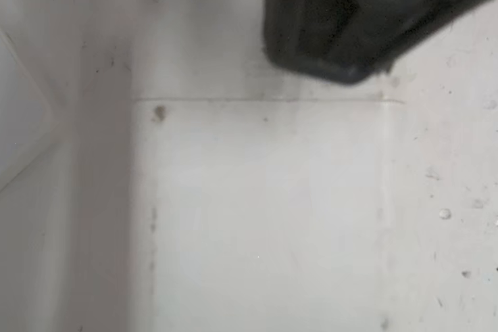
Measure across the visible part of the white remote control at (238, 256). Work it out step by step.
True span: about 4.8 cm
Edge pixels: (131, 256), (388, 258)
Span in pixels = sqrt((388 - 131)^2 + (258 - 256)^2) = 257 px
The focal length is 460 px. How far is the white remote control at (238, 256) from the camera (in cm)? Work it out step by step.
Depth = focal length * true span / span in pixels = 460 * 4.8 / 257 = 8.6 cm
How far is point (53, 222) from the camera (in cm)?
18.9
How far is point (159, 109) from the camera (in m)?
0.086
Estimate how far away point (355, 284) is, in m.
0.083
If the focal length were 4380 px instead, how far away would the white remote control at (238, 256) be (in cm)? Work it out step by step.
Depth = focal length * true span / span in pixels = 4380 * 4.8 / 257 = 81.8 cm
